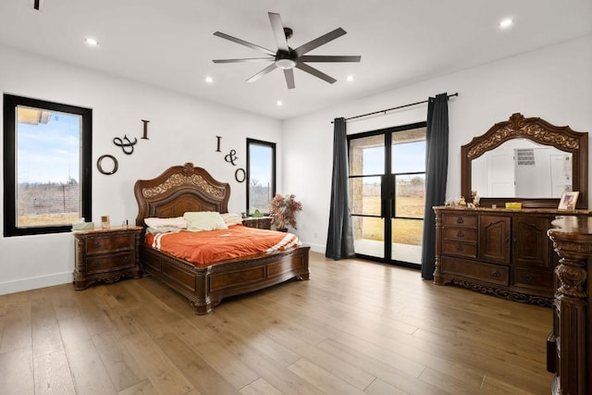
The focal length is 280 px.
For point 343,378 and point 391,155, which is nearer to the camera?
point 343,378

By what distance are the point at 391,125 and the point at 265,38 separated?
8.84 ft

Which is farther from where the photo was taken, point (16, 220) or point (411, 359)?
point (16, 220)

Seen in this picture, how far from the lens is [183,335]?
2.49 m

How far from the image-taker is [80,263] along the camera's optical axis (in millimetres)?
3646

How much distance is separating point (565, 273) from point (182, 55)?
430 centimetres

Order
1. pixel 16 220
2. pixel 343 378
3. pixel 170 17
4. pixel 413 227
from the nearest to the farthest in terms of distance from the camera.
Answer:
pixel 343 378, pixel 170 17, pixel 16 220, pixel 413 227

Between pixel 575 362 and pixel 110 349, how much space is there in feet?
9.73

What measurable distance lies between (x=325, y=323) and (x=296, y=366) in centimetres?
75

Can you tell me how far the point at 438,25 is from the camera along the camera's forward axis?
304cm

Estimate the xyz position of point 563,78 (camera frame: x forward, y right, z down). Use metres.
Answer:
(3.38, 3.24, -1.44)

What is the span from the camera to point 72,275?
3941 millimetres

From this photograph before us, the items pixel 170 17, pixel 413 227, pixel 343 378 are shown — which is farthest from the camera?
pixel 413 227

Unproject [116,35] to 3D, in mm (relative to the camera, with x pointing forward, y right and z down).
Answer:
(3254, -2095, -1885)

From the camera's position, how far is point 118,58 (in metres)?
3.80

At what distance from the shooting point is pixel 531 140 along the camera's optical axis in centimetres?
360

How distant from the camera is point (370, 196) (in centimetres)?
540

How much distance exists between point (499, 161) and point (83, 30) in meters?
5.42

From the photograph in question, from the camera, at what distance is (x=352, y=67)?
407 cm

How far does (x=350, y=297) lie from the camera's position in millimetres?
3436

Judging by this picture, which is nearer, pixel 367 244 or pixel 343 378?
pixel 343 378

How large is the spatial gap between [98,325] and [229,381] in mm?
1651

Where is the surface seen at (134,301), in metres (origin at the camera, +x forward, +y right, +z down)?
(3.28, -1.90, 1.22)
